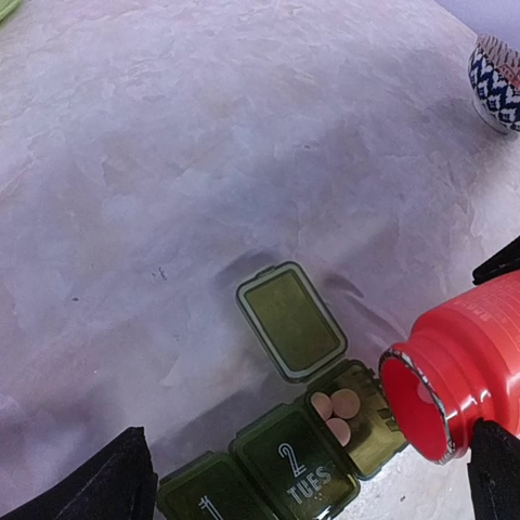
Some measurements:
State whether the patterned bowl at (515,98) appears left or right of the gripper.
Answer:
right
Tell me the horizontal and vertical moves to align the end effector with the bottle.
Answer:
right 50 mm; up 24 mm
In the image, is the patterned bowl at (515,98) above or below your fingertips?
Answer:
above
